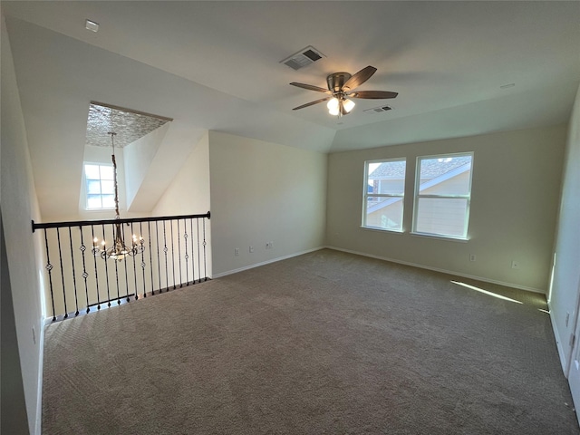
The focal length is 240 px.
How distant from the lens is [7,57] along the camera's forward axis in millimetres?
1810

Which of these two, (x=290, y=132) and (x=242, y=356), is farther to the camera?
(x=290, y=132)

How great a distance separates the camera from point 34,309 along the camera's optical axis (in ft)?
6.60

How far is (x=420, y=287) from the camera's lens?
3.78 m

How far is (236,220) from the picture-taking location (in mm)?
4445

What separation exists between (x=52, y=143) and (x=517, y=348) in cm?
595

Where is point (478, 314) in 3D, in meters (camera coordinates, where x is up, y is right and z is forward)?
(-1.20, 2.35, 2.98)

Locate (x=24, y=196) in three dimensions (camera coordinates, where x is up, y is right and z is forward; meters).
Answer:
(0.20, -2.44, 2.20)

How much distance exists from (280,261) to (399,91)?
3.69 metres

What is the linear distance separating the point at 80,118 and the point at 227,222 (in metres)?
2.39

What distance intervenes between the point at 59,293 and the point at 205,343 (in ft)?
17.6

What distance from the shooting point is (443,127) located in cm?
405

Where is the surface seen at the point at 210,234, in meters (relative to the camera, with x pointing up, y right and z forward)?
(-0.29, -1.36, 4.09)

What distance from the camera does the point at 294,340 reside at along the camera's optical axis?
2.43 m

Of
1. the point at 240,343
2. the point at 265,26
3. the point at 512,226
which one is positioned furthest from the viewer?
the point at 512,226

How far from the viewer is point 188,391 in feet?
5.94

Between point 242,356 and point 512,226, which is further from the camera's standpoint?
point 512,226

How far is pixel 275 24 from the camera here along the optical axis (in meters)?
1.84

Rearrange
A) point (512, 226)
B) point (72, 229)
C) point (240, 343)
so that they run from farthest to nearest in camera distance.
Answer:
point (72, 229), point (512, 226), point (240, 343)

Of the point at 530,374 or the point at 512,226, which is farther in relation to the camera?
the point at 512,226

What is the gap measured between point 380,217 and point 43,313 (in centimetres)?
579

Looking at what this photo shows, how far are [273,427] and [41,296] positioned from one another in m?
3.25

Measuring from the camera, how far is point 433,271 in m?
4.57
